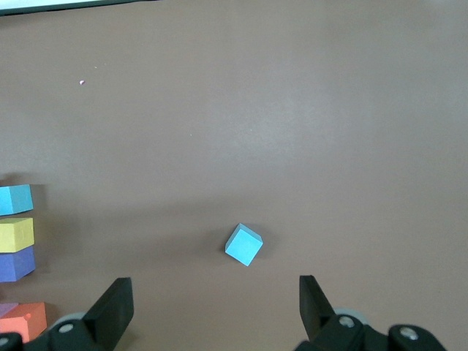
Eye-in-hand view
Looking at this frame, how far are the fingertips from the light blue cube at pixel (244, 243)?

0.449 m

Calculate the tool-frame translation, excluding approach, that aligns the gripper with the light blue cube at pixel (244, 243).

right 0.034 m; down 0.132 m

